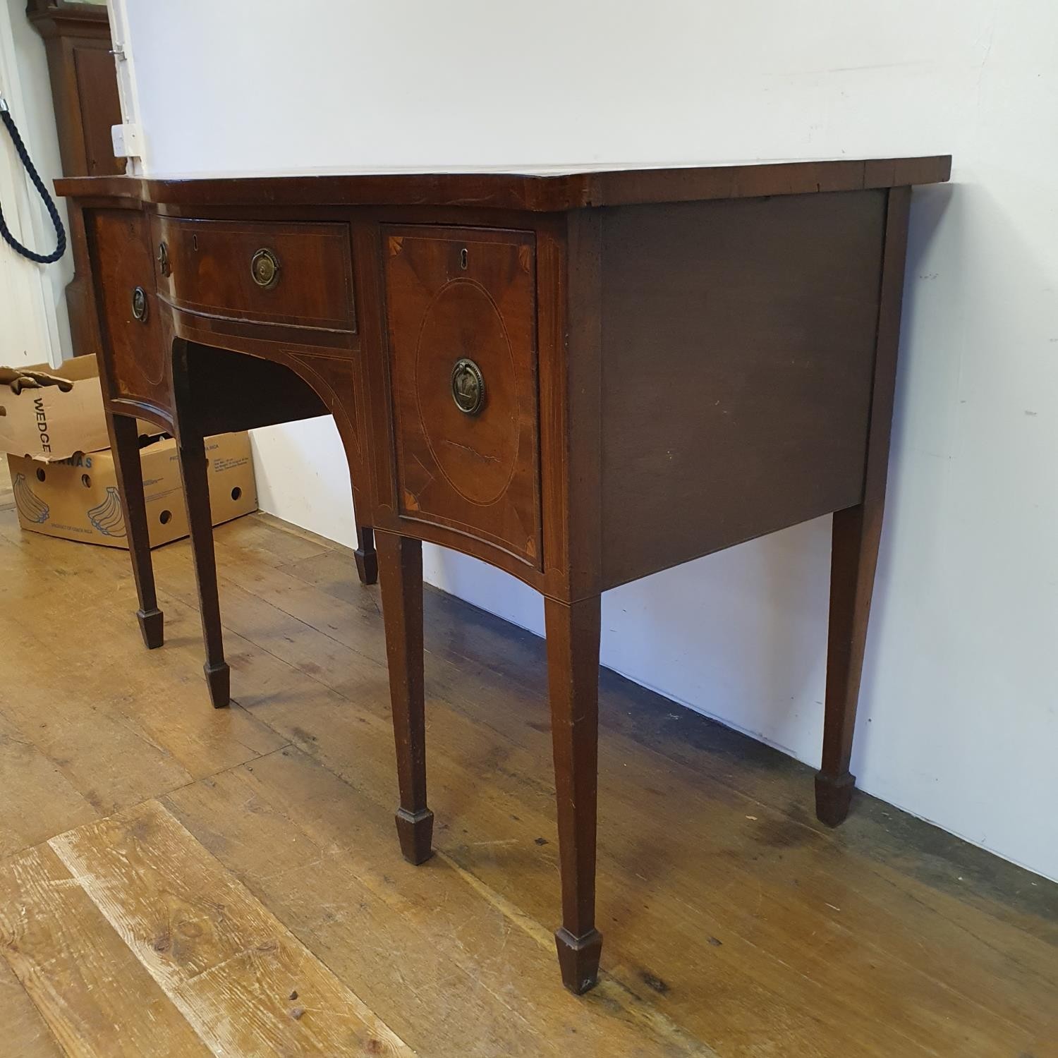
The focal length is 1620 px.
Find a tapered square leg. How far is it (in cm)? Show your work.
Location: (858, 542)
Endpoints: (827, 822), (906, 187)
Span in pixels = √((906 − 827)² + (822 − 187)²) = 640 px
True span ≈ 88.7 cm
Distance from the camera = focal length × true span / span in pixels = 1620 × 88.7 / 640 = 224.5 cm
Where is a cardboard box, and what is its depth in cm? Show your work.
Location: (99, 499)
Endpoints: (16, 503), (253, 479)
Span in pixels = √((253 − 16)² + (503 − 479)²) = 238 px
True span ≈ 56.0 cm
Distance from the camera = focal length × true span / span in pixels = 1620 × 56.0 / 238 = 381.2 cm
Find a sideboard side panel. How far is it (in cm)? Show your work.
Location: (732, 372)
Endpoints: (662, 568), (793, 197)
Span in pixels = √((793 − 662)² + (568 − 197)²) = 393 px
True span ≈ 47.4 cm
Distance from the camera = focal length × true span / span in pixels = 1620 × 47.4 / 393 = 195.4 cm
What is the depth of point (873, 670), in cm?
237.8
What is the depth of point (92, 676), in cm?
296.6
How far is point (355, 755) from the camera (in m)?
2.623
